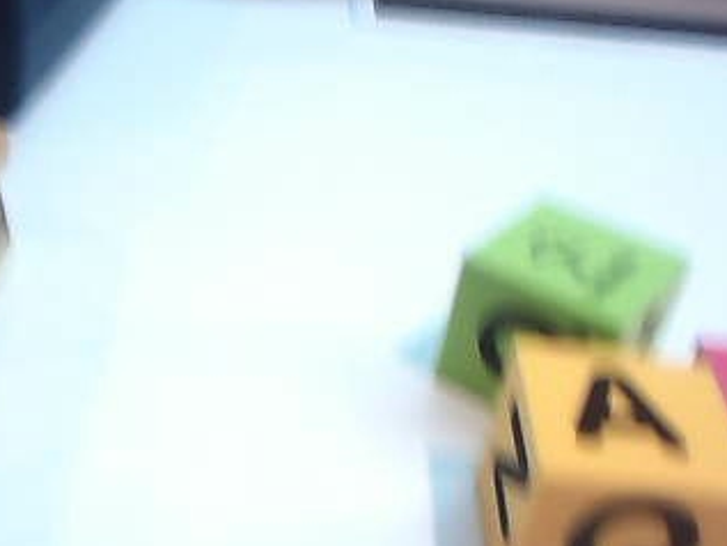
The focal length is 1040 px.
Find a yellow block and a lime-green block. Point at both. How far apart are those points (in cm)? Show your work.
Yellow block: at (618, 485), depth ~ 23.2 cm
Lime-green block: at (567, 274), depth ~ 30.2 cm
Offset in the image plane ~ 5.0 cm
Depth offset = 30.2 - 23.2 = 7.0 cm
Straight-line distance = sqrt(offset in the image plane**2 + depth offset**2) = sqrt(5.0**2 + 7.0**2) = 8.6 cm
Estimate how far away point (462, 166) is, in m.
0.461
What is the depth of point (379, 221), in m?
0.415
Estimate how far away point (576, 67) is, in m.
0.566
